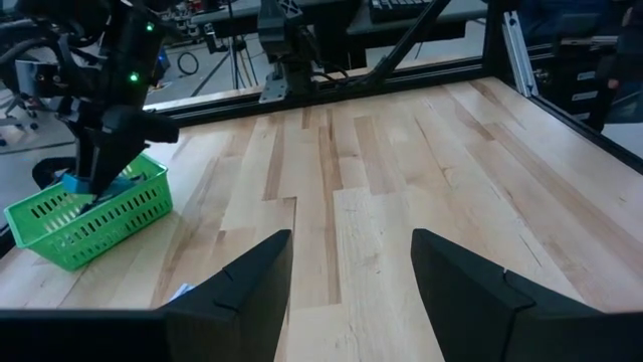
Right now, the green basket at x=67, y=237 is 34.8 cm from the gripper tips.
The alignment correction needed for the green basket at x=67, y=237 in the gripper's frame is 27.1 cm to the left and 10.7 cm down.
